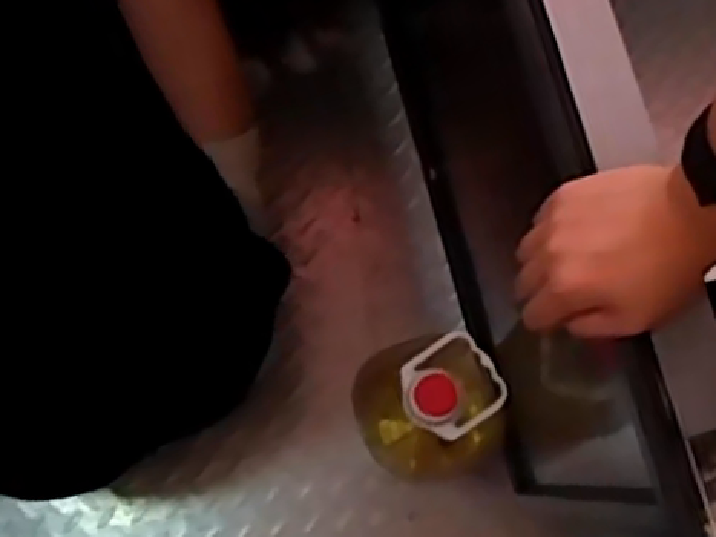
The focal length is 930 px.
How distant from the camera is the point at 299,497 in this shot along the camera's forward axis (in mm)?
1168

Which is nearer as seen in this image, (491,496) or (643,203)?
(643,203)

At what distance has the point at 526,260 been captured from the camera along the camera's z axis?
553 mm

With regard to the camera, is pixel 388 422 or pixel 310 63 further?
pixel 310 63

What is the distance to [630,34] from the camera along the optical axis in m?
1.261

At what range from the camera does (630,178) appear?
525 mm

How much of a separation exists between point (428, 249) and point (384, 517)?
13.81 inches

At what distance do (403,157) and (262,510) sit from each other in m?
0.508

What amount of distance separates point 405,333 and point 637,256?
2.401 feet

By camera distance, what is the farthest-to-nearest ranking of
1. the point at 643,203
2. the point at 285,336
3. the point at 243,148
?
the point at 285,336, the point at 243,148, the point at 643,203

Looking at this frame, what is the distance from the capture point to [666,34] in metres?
1.244

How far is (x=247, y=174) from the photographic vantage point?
929 millimetres

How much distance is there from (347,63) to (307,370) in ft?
1.445

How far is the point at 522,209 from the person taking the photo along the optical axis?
113.0 cm

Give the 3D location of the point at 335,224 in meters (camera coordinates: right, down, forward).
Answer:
(-0.031, -0.059, 1.251)

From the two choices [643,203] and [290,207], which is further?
[290,207]

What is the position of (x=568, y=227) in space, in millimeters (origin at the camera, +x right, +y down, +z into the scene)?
(117, -23, 516)

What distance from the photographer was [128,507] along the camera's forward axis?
1.154 m

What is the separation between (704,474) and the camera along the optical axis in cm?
51.3

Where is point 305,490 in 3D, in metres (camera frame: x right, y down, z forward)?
(-0.066, 0.281, 1.173)

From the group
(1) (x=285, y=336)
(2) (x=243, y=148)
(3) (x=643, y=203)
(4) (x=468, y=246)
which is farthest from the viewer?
(1) (x=285, y=336)

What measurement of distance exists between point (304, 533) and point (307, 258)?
0.354 m

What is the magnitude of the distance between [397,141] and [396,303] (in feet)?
0.767
